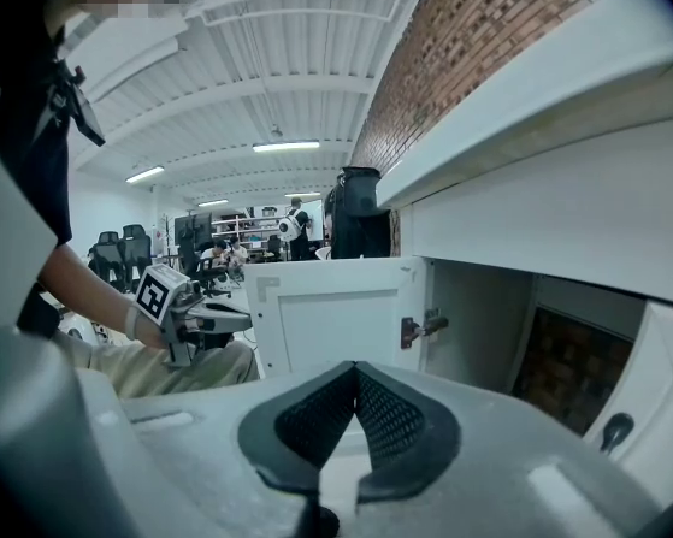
Estimate the camera's range to the metal fitting located at (424, 326). [millimetres]
If it isn't there, say "none". 299 mm
